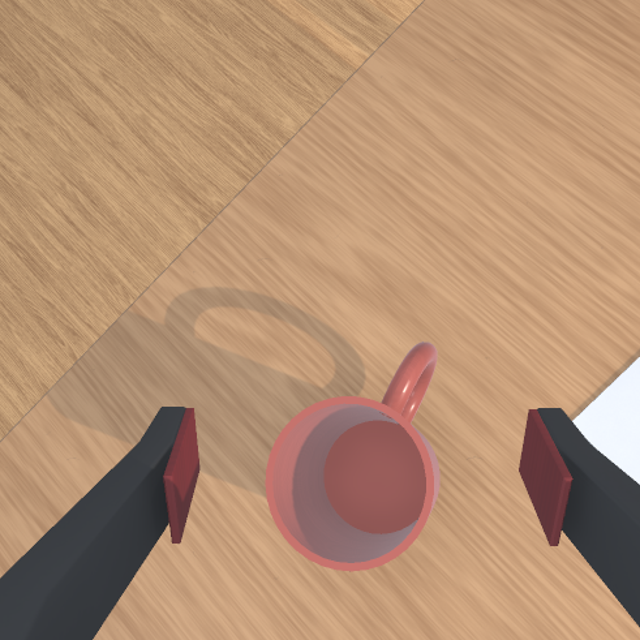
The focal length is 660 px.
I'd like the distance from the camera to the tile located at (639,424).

About 34.1 centimeters.

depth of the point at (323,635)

About 35.2 centimeters.

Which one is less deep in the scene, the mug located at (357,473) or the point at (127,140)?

The mug located at (357,473).

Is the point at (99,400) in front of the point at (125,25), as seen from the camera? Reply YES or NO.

YES.

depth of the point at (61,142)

About 150.6 centimeters.

